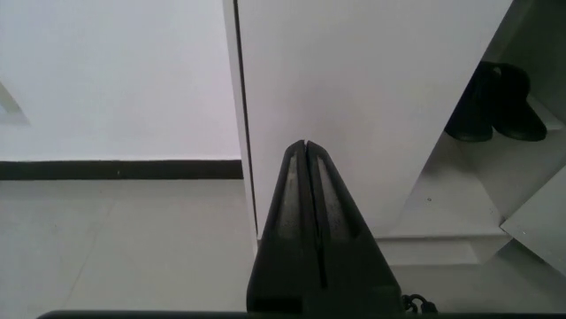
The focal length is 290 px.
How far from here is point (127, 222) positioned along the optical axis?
0.693 metres

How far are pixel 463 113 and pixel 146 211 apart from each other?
0.693 m

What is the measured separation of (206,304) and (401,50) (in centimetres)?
55.3

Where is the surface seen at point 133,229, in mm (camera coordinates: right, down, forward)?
(-350, 160, 681)

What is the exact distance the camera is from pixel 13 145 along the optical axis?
0.702m

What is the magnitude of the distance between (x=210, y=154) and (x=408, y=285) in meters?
0.533

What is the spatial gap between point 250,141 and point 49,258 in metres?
0.613

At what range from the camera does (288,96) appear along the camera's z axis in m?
0.293

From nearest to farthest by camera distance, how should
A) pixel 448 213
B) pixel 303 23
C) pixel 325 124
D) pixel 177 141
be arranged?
1. pixel 303 23
2. pixel 325 124
3. pixel 448 213
4. pixel 177 141

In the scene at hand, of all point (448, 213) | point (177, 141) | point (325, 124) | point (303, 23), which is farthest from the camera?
point (177, 141)

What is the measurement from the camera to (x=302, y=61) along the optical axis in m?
0.267

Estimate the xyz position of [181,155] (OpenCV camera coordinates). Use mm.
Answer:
(-249, -16, 723)

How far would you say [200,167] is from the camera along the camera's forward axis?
74.3 cm

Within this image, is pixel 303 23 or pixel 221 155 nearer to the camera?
pixel 303 23

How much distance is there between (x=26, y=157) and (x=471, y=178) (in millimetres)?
1056

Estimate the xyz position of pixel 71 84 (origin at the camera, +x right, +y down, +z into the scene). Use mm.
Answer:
(-428, -156, 588)

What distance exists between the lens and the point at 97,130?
67.0cm

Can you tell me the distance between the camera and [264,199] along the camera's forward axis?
410mm

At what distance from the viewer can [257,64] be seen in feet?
0.873

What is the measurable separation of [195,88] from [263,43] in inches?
14.98

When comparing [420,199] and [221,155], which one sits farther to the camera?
[221,155]

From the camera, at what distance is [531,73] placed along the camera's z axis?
494 mm
